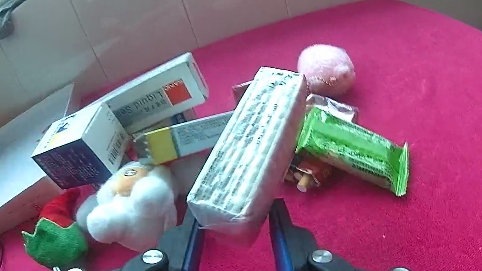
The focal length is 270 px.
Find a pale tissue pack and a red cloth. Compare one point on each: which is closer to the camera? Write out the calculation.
Pale tissue pack: at (253, 142), depth ≈ 10.0 cm
Red cloth: at (436, 111), depth ≈ 21.1 cm
Depths: 10.0 < 21.1
Closer to the camera: pale tissue pack
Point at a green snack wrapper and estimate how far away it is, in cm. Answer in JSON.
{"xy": [353, 155], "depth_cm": 17.9}
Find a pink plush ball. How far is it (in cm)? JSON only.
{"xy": [325, 70], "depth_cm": 24.9}
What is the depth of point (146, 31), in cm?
46.3
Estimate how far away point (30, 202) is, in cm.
23.8
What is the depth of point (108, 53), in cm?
46.5
